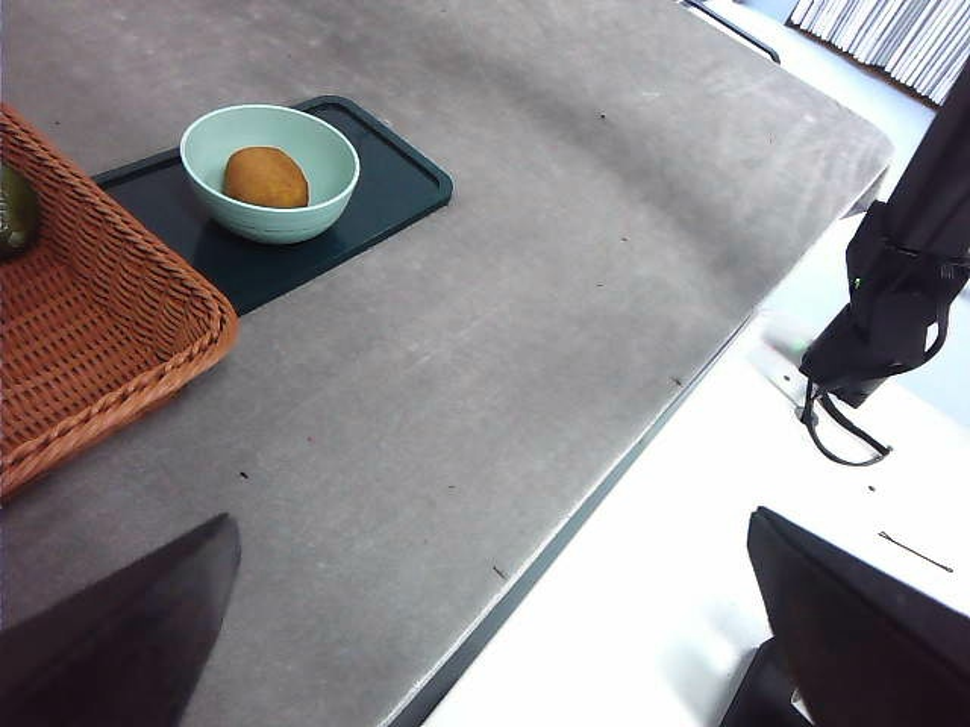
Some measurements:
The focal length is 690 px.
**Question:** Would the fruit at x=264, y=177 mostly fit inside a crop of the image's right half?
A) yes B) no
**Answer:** B

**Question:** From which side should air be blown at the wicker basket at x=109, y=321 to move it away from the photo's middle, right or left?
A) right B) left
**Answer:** A

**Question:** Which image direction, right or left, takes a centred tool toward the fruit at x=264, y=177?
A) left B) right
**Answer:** A

